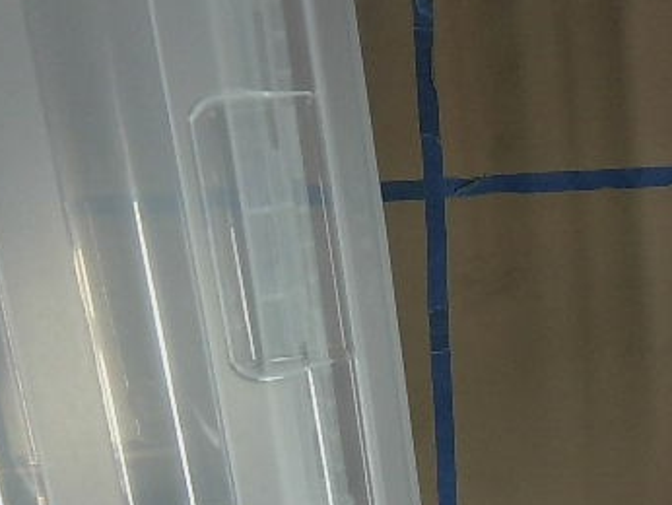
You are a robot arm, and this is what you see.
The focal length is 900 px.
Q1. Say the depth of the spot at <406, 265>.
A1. approx. 18.0 in

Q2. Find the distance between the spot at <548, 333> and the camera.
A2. approx. 17.9 in

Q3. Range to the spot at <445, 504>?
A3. approx. 18.7 in

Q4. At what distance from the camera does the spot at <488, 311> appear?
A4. approx. 18.0 in

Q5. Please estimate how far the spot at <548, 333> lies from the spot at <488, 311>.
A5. approx. 1.3 in

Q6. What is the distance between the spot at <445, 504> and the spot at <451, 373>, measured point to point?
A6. approx. 2.9 in

